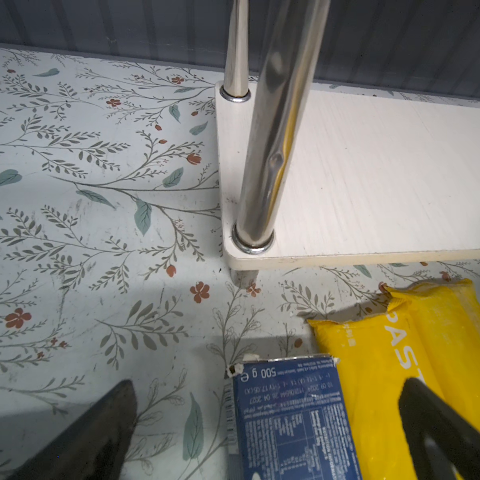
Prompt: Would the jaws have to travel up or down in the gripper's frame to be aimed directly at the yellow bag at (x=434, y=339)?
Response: down

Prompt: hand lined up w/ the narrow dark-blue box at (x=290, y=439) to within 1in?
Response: no

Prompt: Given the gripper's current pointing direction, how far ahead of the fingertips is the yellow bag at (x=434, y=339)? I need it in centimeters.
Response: 9.5cm

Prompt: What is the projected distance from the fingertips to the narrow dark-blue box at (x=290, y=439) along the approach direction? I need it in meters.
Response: 0.029m

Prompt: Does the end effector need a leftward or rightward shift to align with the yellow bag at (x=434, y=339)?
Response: right

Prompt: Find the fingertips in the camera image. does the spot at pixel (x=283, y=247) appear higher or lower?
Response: higher

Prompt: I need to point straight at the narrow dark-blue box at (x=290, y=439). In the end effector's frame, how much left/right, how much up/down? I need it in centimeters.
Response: right 1.3cm, down 8.0cm

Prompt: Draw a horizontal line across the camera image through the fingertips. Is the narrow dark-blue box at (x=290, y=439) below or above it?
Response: below

